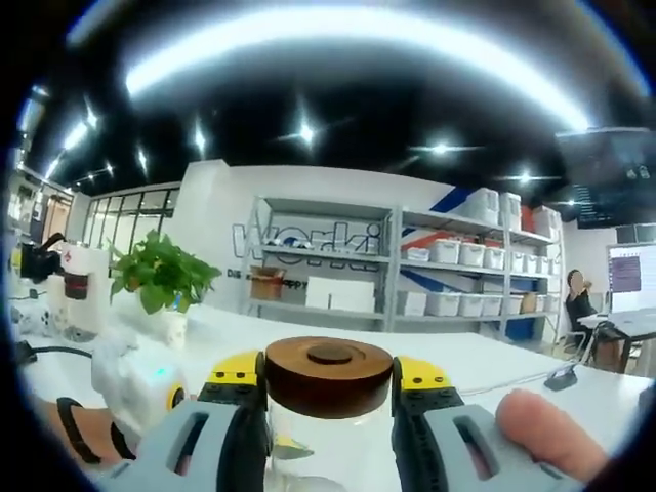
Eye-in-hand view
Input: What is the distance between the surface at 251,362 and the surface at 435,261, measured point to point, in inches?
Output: I'd say 89.7 in.
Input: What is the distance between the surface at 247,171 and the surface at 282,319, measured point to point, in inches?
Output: I'd say 85.5 in.
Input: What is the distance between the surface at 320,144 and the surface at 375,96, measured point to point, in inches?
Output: I'd say 42.9 in.
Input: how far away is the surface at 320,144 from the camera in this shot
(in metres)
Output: I'd say 2.804 m.
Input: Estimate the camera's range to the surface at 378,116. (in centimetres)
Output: Looks like 227.8 cm.
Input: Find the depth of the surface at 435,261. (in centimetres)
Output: 210.5 cm or so.
